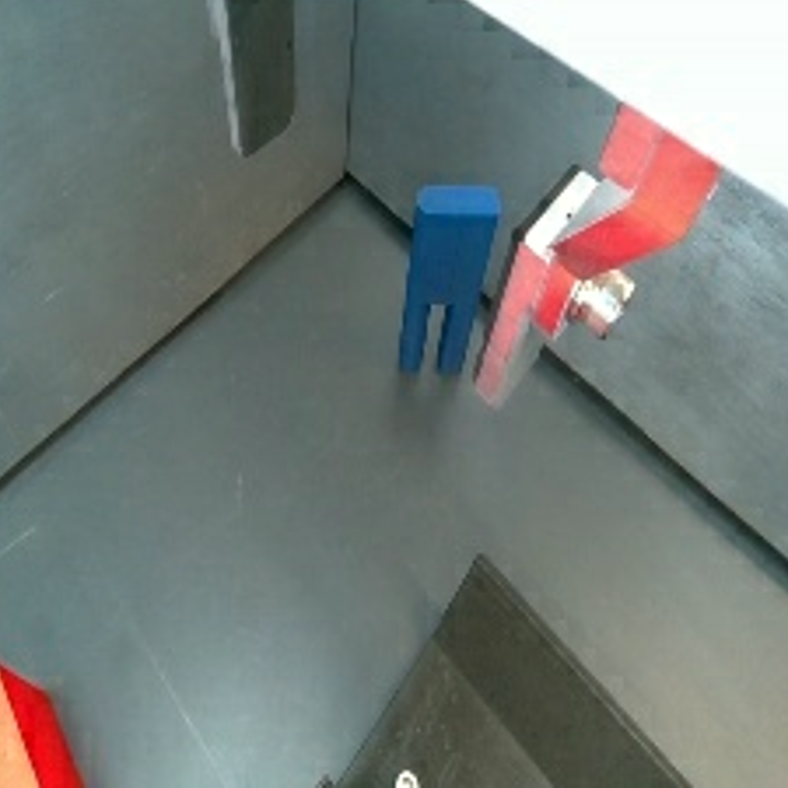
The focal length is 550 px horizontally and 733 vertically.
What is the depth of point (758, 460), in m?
0.281
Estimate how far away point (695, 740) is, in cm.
24.9
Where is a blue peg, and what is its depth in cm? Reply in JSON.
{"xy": [453, 225], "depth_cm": 26.3}
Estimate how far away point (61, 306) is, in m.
0.313
